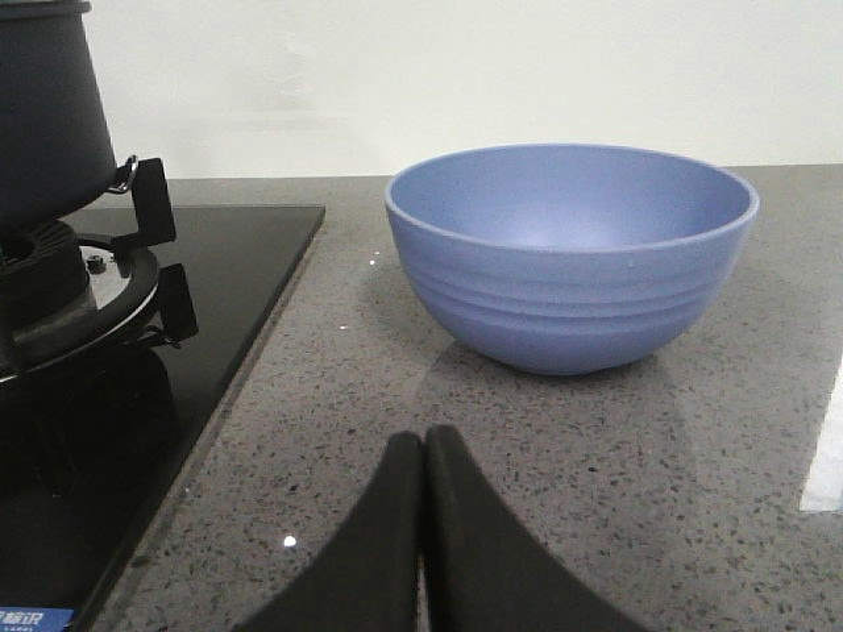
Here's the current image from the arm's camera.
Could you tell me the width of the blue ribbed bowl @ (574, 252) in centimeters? 12.3 cm
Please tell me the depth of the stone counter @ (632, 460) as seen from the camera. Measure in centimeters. 22.6 cm
